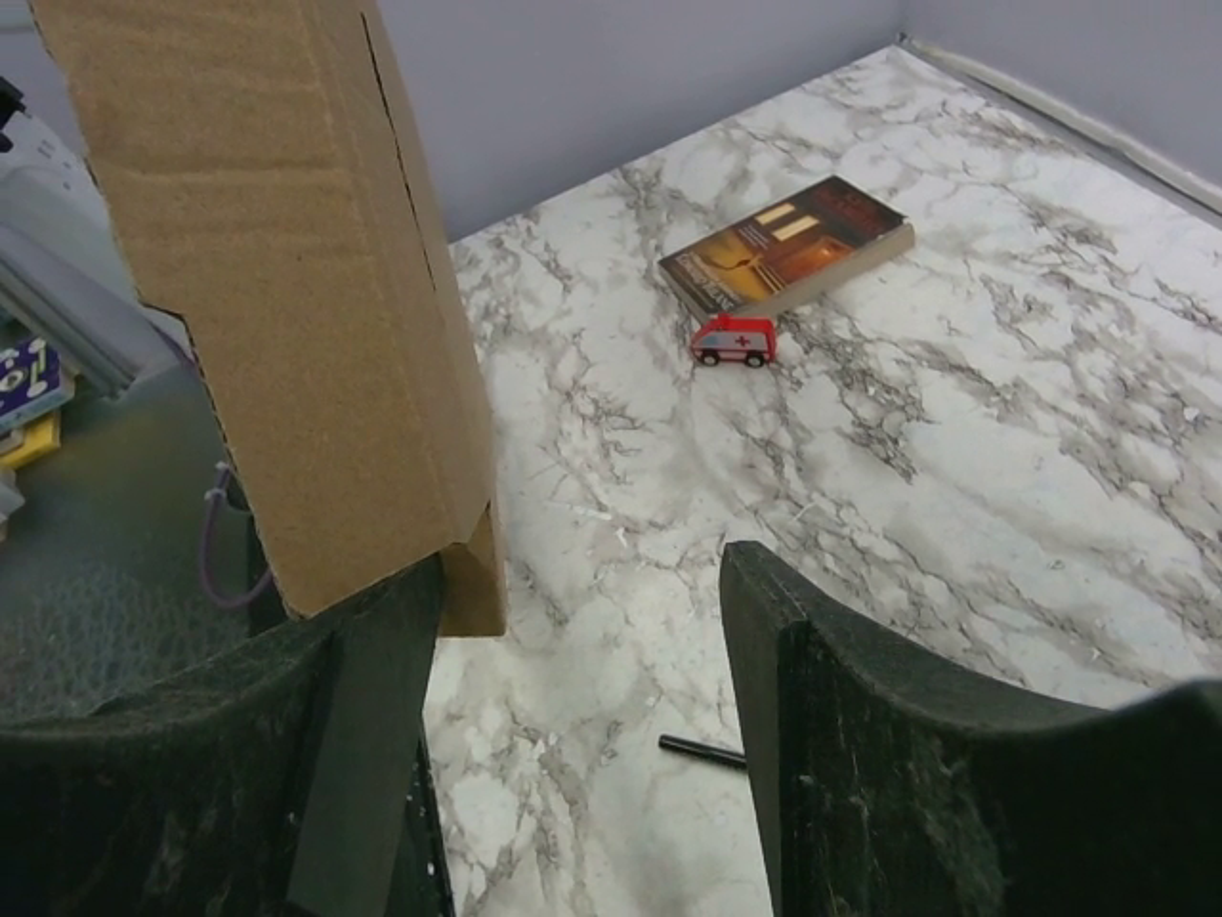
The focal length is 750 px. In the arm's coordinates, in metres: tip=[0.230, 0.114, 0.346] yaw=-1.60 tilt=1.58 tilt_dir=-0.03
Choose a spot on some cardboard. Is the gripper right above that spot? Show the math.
Cardboard: pixel (333, 352)
Spot straight below the gripper: (762, 884)
Gap right in the image ≈ -0.024 m
Gap up in the image ≈ 0.009 m
Image right, in the arm's axes = (cos(yaw), sin(yaw)) = (cos(-1.60), sin(-1.60)) = (-0.029, -1.000)
Image up, in the arm's axes = (-sin(yaw), cos(yaw)) = (1.000, -0.029)
Move = gap right * image right + gap up * image up = -0.024 * (-0.029, -1.000) + 0.009 * (1.000, -0.029) = (0.010, 0.024) m
Goal = tip + move = (0.230, 0.114) + (0.010, 0.024) = (0.240, 0.138) m
Length of the move = sqrt(0.010^2 + 0.024^2) = 0.026 m
Lined up (within 0.02 m)? 0.026 >= 0.02, so no
